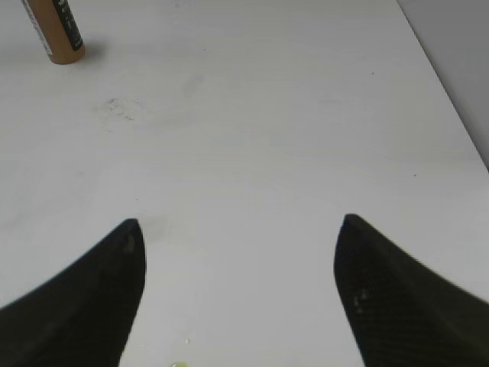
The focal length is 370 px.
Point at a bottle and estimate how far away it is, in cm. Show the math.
Location: (51, 17)
Endpoints: (39, 35), (74, 18)
Apparent size = √((74 - 39)² + (35 - 18)²) = 39 px
Actual size ≈ 4.8 cm
Distance from the camera = focal length × actual size / apparent size = 370 × 4.8 / 39 = 45.5 cm
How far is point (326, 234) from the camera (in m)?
0.363
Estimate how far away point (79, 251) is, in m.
0.351
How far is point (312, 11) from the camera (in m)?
0.603
